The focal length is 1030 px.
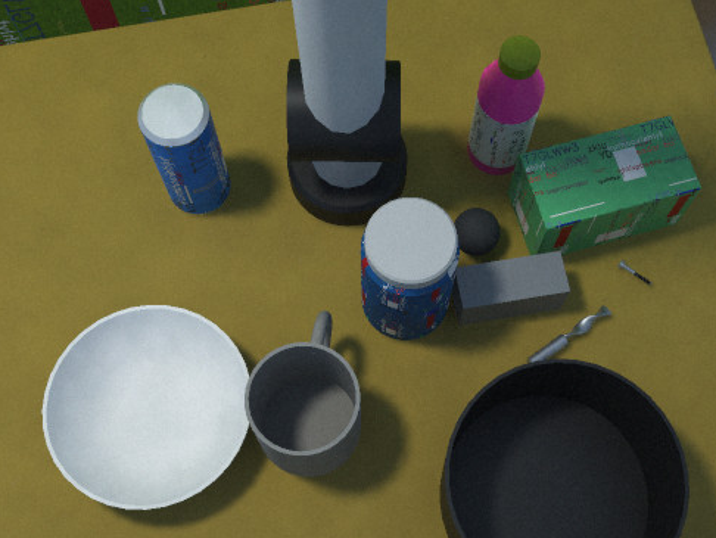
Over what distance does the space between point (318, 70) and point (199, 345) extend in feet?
0.854

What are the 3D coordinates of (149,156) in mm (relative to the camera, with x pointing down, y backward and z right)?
(-97, -905, -181)

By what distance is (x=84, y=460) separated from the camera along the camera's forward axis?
791 millimetres

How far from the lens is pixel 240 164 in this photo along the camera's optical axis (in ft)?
2.957

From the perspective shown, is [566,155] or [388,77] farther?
[566,155]

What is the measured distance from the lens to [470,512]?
31.19 inches

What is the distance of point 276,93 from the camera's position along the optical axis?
3.036ft

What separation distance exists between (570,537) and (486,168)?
31.4 cm

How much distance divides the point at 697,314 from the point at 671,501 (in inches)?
7.17

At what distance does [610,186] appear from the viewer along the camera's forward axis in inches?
31.85

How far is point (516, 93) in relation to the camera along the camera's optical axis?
0.779m

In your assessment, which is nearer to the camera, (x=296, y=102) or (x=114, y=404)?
(x=296, y=102)

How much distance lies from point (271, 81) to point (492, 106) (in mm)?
229

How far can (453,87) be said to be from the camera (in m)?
0.926

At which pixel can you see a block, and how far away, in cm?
(510, 288), 81.2 cm

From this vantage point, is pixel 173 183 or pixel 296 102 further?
pixel 173 183

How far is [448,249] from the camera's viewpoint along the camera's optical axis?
0.725 m

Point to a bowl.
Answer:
(146, 407)

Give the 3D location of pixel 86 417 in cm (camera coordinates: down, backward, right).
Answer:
(11.6, -81.2, -21.1)

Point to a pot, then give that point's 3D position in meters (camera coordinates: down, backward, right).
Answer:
(557, 491), at (0.173, -0.797, 0.155)
